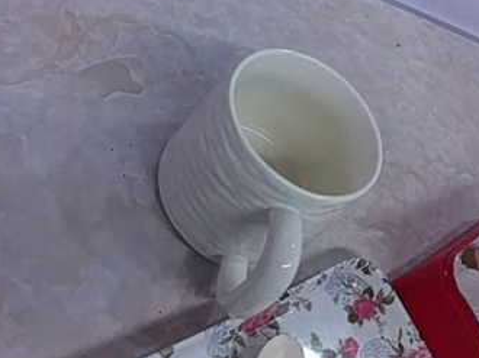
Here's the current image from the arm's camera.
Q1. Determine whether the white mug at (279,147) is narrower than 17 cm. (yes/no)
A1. Yes.

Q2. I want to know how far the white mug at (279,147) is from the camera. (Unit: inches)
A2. Approximately 12.0 in.

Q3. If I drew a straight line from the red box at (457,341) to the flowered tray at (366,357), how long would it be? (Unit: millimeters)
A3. Approximately 56 mm.

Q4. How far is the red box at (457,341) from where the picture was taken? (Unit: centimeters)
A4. Approximately 28.6 cm.

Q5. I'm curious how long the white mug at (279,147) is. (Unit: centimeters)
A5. Approximately 12.1 cm.

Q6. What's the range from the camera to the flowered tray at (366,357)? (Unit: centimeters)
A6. Approximately 28.9 cm.

